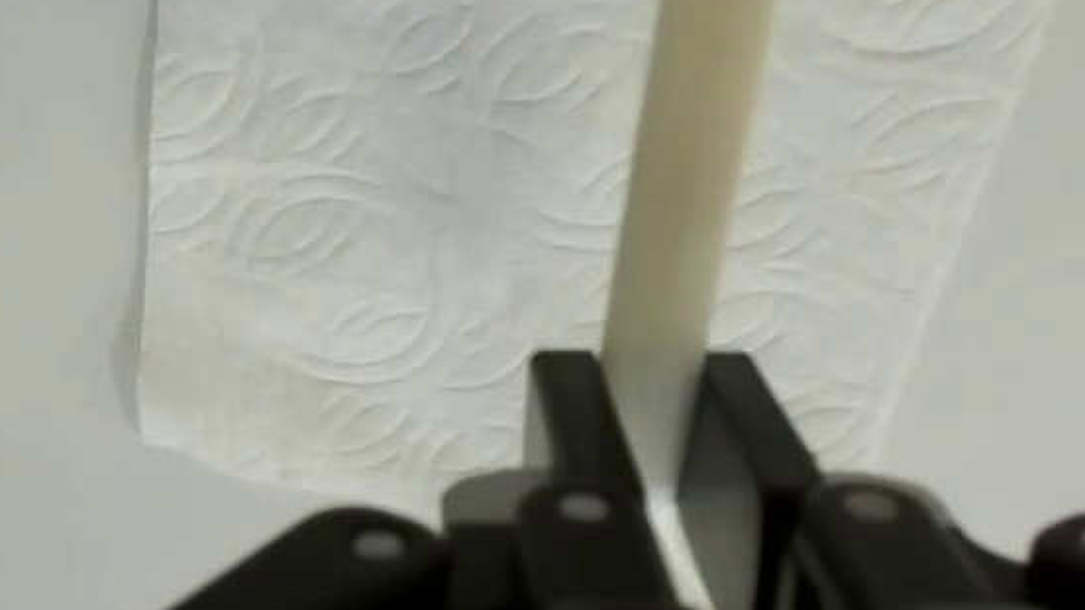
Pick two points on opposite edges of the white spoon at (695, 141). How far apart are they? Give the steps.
True span: about 1.2 cm
Edge pixels: (637, 131), (747, 151)
Span in pixels = sqrt((747 - 637)^2 + (151 - 131)^2) = 112 px
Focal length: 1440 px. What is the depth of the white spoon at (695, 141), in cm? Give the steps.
Distance from the camera = focal length * true span / span in pixels = 1440 * 1.2 / 112 = 15.4 cm
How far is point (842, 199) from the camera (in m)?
0.30
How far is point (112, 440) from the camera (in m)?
0.39
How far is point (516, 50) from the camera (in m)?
0.30
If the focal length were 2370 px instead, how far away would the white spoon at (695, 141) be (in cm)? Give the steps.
Distance from the camera = focal length * true span / span in pixels = 2370 * 1.2 / 112 = 25.4 cm
